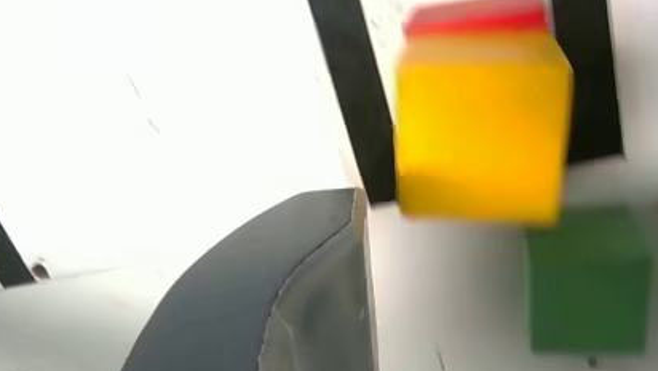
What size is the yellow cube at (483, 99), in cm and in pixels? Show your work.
Real size ≈ 4.9 cm
Edges: (478, 219), (487, 34)
Size in the image = √((487 - 478)² + (219 - 34)²) = 185 px
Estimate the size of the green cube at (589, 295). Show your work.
Real size ≈ 5.5 cm
Edges: (589, 208), (589, 354)
Size in the image = 354 - 208 = 146 px
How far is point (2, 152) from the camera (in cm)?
26.7
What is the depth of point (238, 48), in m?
0.23
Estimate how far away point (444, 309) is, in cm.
27.0
